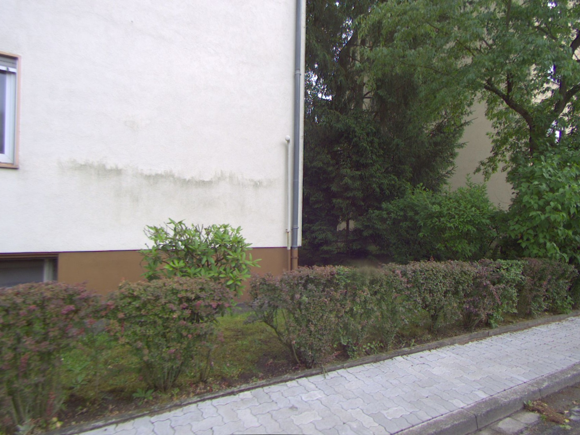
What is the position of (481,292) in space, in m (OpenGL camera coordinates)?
(2.51, -0.95, -4.84)

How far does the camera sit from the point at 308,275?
8.52m

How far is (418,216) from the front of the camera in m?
6.57

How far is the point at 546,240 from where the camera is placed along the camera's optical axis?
20.8 ft

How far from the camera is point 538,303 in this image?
5701 mm

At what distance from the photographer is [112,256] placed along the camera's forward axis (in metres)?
5.00

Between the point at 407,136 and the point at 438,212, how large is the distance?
5.15 metres

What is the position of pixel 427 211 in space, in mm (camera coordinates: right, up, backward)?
(2418, 104, -6456)

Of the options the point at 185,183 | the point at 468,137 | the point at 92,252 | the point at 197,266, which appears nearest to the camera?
the point at 197,266

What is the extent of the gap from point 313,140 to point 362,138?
4.93ft

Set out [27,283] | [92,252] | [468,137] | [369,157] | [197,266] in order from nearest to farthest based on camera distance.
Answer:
1. [197,266]
2. [92,252]
3. [27,283]
4. [369,157]
5. [468,137]

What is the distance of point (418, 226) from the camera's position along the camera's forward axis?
6.90m

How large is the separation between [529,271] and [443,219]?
54.6 inches

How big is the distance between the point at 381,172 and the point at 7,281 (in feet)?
31.2

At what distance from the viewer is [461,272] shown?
4.47m

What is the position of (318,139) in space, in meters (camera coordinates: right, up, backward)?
(0.84, 2.28, -10.88)

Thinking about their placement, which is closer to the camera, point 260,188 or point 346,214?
point 260,188

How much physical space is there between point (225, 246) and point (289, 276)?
2.95 meters

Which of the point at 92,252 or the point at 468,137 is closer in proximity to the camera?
the point at 92,252

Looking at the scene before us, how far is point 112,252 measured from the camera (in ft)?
16.3

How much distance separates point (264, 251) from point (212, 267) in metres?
2.81

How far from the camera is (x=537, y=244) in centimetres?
560
